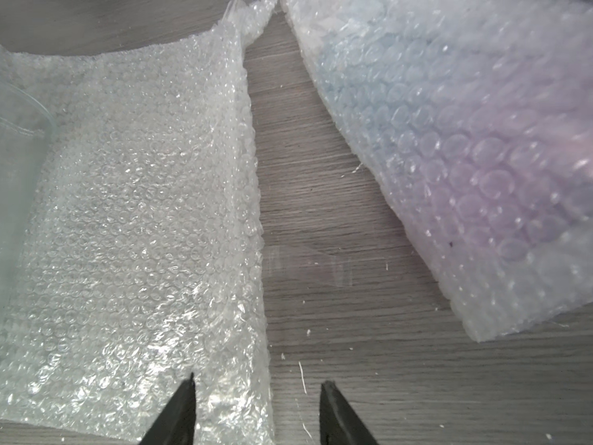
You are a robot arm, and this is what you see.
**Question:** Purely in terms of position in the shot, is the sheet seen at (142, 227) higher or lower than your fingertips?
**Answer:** higher

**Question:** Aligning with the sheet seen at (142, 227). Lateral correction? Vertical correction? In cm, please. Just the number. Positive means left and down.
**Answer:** 9.5, -0.4

